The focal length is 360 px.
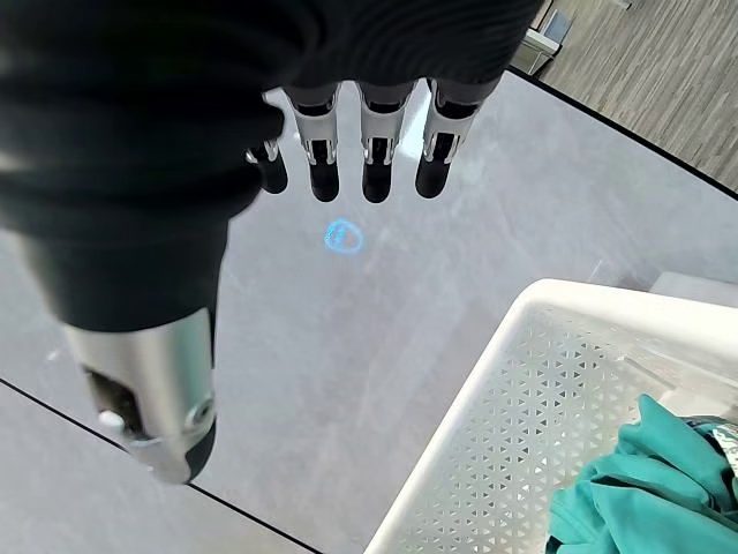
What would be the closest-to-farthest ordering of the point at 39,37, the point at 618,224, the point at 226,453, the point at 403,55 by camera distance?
the point at 39,37 < the point at 403,55 < the point at 618,224 < the point at 226,453

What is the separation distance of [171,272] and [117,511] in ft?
2.301

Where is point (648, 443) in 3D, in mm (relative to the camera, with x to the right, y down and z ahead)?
(191, 96, 232)

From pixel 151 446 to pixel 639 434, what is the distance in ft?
0.946

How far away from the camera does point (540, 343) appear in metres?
0.310

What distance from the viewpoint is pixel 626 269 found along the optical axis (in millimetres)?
412

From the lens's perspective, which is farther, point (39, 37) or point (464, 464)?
point (464, 464)

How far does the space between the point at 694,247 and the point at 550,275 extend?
0.493 ft

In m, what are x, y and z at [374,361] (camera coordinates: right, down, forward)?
(0.030, 0.089, 0.476)

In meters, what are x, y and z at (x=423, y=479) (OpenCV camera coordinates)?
(0.068, 0.174, 0.340)

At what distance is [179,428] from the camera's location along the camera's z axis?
0.251 feet

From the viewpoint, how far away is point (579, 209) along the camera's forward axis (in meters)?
0.414

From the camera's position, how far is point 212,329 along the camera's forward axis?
82 mm

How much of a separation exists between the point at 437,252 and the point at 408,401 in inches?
7.72

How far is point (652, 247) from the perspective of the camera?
0.405m

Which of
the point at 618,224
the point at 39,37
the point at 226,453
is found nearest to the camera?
the point at 39,37

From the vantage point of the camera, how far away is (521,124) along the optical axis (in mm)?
415

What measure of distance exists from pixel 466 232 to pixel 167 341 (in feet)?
1.361

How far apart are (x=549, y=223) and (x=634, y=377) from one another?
193 millimetres

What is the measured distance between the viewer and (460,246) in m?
0.441

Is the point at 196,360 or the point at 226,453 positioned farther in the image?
the point at 226,453

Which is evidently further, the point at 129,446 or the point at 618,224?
the point at 618,224

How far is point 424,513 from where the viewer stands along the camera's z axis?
34.2 cm
